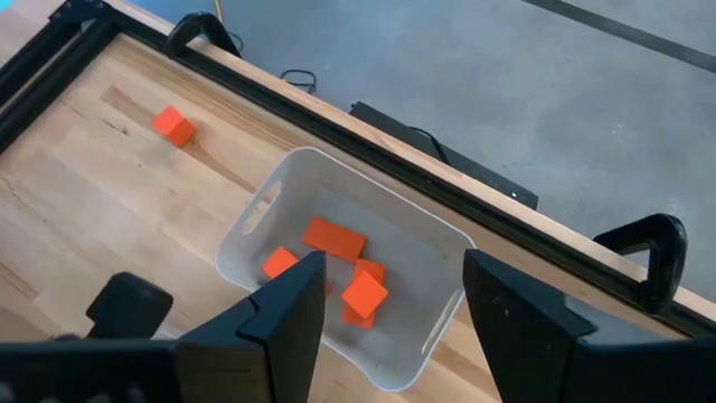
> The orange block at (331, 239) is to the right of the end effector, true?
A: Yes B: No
B
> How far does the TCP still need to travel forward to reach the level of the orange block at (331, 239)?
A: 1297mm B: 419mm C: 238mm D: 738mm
C
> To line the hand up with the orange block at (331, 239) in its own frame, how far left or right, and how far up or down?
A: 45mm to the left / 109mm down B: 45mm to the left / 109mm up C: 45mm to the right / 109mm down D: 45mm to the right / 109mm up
A
